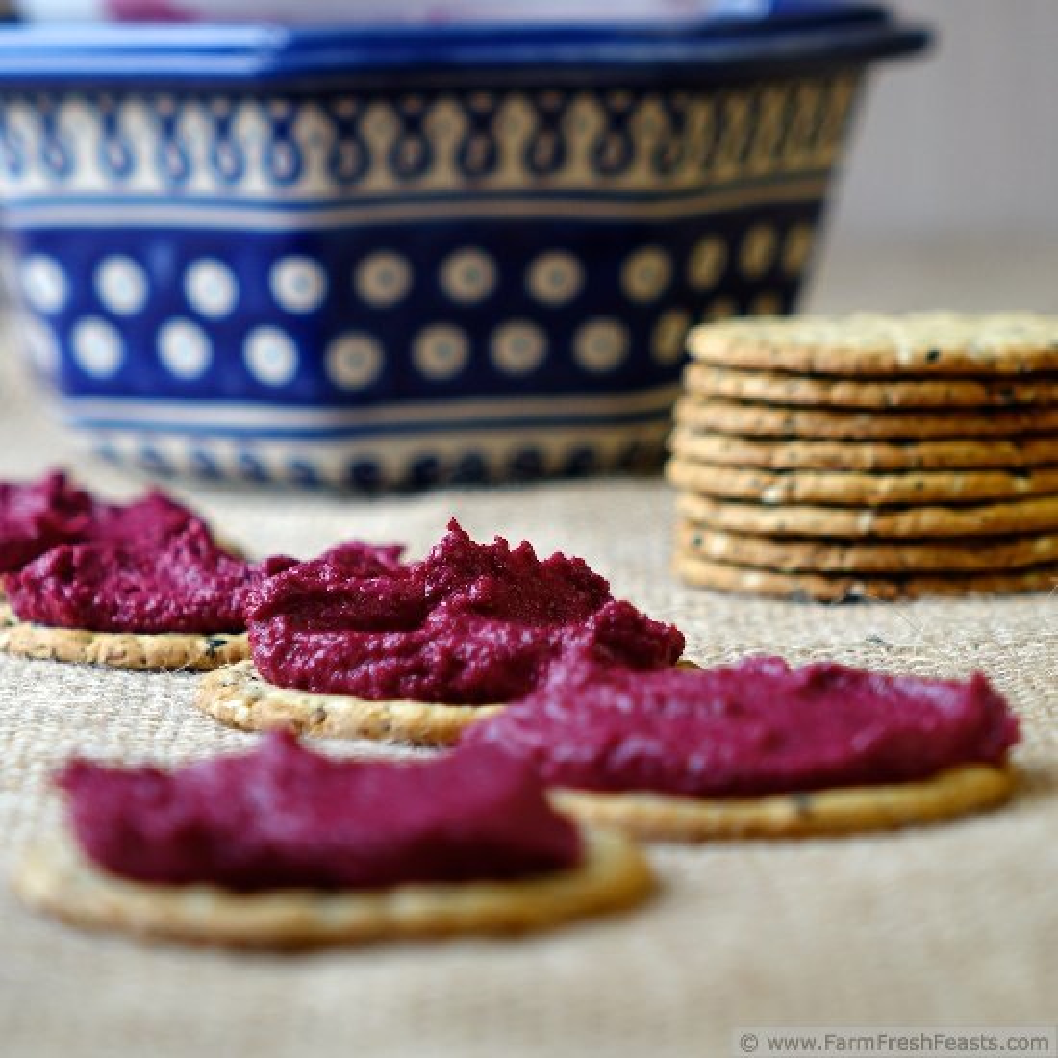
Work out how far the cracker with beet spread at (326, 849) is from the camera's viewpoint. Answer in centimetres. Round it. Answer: 29 cm or so.
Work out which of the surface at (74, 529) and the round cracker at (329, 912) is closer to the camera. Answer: That would be the round cracker at (329, 912).
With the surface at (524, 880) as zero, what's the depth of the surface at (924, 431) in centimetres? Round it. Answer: Roughly 13 cm.
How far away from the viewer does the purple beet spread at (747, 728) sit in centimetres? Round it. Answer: Depth: 32 cm.
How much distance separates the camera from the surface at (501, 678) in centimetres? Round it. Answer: The depth is 35 cm.
